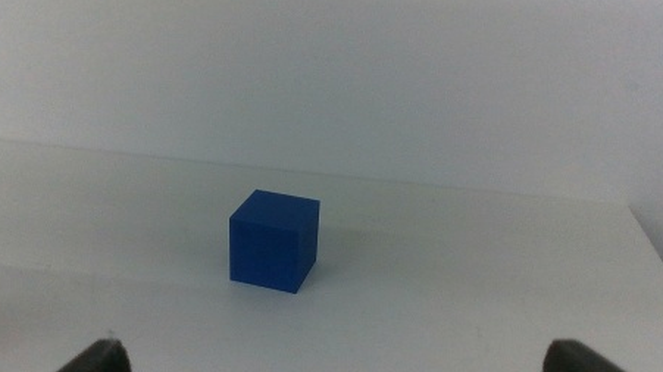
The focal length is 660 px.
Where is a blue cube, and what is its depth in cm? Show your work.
Pixel: (274, 222)
Endpoints: (264, 286), (280, 195)
Size in pixels = √((280 - 264)² + (286 - 195)²) = 92 px
Physical size ≈ 6.6 cm
Distance = focal length · physical size / size in pixels = 660 · 6.6 / 92 = 47.3 cm
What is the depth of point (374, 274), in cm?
49.1
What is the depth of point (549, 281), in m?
0.492
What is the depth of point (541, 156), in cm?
60.8
